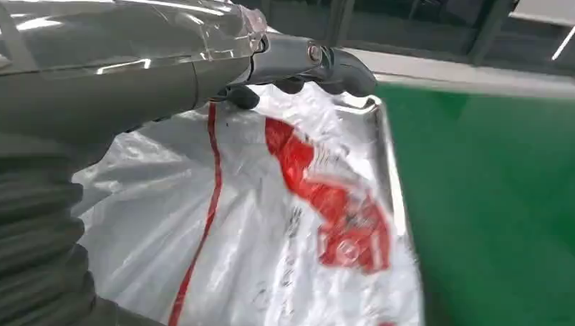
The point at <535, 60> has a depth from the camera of 282.0 centimeters.
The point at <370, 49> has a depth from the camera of 274.7 centimeters.
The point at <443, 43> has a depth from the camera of 274.7 centimeters.
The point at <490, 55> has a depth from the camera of 278.3 centimeters.
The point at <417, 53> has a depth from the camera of 278.0 centimeters.
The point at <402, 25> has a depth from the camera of 266.4 centimeters.
